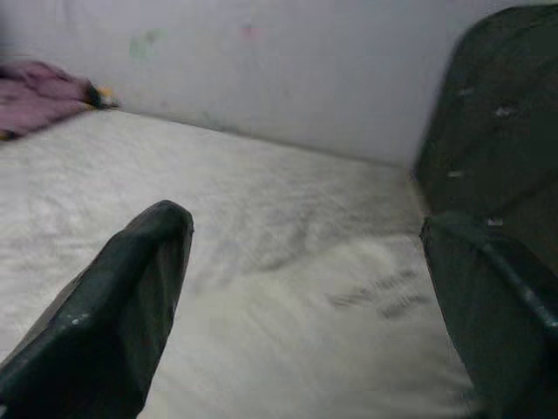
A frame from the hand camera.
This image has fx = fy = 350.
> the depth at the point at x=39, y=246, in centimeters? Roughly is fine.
The depth is 70 centimeters.
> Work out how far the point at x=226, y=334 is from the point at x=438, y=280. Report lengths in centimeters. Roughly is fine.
About 34 centimeters.
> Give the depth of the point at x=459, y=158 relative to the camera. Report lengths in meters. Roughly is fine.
Estimated at 0.88 meters.
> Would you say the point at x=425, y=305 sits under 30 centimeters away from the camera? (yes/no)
no
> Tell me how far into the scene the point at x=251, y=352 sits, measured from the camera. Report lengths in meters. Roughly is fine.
Depth: 0.37 meters.
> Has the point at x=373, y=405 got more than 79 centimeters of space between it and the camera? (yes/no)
no
